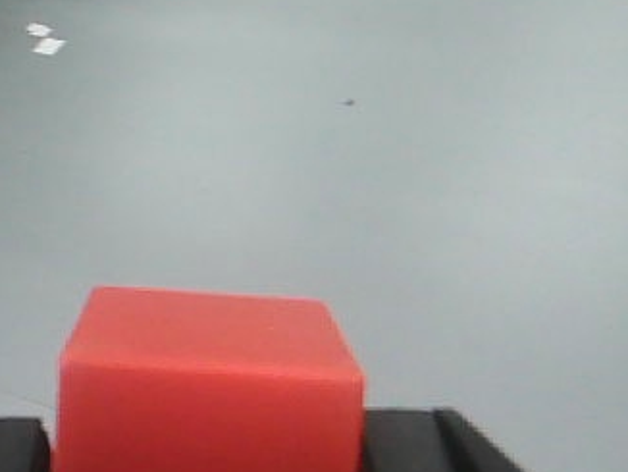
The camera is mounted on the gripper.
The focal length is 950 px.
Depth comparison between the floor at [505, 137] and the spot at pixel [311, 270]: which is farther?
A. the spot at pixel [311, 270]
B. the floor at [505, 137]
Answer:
B
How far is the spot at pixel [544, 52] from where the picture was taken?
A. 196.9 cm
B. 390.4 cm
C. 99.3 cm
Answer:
A
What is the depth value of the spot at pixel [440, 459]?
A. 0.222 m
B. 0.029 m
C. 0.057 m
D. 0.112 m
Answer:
D
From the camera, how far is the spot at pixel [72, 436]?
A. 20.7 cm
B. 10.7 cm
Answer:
B
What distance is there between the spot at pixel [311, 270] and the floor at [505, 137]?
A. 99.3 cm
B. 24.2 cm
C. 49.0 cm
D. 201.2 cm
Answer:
C
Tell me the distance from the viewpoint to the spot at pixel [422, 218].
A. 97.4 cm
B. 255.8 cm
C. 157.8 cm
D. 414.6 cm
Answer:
C
